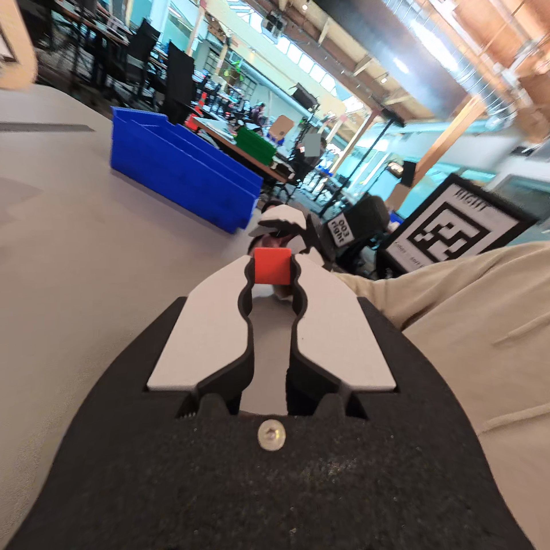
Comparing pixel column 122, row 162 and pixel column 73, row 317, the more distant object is pixel column 122, row 162.
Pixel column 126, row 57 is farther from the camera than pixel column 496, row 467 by 233.9 centimetres.
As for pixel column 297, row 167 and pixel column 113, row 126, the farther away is pixel column 297, row 167.
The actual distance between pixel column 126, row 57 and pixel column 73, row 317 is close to 375.0 centimetres.
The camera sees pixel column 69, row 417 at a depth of 16.1 centimetres.
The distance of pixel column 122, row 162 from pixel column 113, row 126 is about 5.9 centimetres.
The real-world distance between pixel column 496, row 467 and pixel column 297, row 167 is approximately 416.4 centimetres.
